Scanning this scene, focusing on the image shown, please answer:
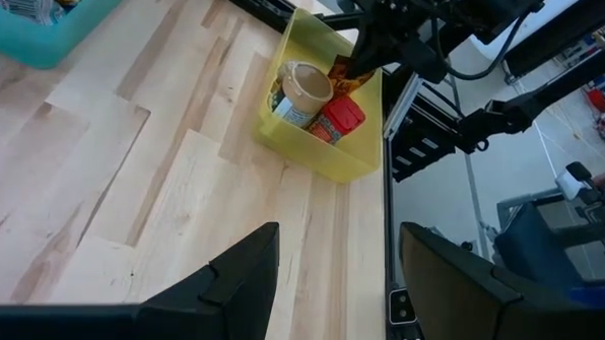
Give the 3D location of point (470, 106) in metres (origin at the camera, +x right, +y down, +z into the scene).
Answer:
(1.654, -0.629, 3.186)

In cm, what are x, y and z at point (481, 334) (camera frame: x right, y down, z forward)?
(3.6, 3.3, 6.3)

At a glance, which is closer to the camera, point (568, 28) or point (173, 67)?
point (173, 67)

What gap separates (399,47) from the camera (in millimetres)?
387

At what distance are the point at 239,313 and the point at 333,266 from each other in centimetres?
37.6

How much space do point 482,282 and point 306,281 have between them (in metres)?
0.35

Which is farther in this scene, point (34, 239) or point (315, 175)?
point (315, 175)

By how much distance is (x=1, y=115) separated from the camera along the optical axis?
0.30 meters

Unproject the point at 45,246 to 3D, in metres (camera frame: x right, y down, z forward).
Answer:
(-0.215, 0.064, 0.277)

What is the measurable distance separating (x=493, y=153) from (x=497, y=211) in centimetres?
161.6

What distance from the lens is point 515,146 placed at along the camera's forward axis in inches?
132.21

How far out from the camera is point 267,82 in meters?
0.49

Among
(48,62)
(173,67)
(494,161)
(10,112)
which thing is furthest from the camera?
(494,161)

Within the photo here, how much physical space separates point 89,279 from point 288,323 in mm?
198

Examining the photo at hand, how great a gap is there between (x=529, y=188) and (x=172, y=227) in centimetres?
359.3

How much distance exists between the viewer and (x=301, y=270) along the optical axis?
397 millimetres

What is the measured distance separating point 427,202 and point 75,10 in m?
2.07

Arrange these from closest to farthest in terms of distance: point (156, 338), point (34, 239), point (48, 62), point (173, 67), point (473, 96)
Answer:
point (156, 338), point (34, 239), point (48, 62), point (173, 67), point (473, 96)

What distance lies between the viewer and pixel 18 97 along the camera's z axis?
319 mm

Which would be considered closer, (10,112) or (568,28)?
(10,112)

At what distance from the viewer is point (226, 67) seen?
48.5 centimetres

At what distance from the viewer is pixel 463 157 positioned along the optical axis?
104.54 inches

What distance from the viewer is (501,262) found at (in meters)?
1.41
